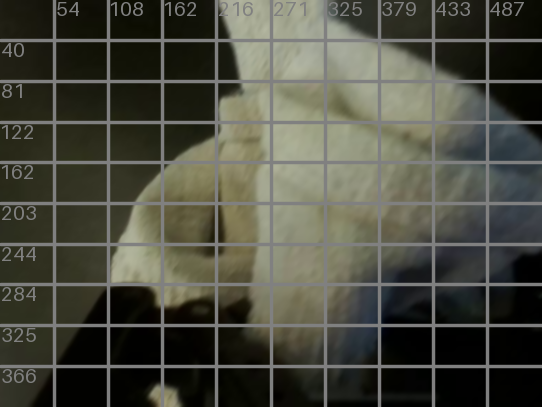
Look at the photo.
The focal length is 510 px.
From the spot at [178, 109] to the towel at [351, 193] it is 3.5 in.
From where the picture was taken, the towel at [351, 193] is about 4.5 in away.
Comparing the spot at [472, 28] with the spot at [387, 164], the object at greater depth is the spot at [472, 28].
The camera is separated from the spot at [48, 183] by 8.1 in.
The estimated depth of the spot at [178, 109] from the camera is 7.2 in.
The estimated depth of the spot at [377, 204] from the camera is 4.5 in.
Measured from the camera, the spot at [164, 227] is 5.9 in away.
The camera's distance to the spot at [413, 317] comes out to 5.1 in.
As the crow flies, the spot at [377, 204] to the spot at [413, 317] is 1.3 in.
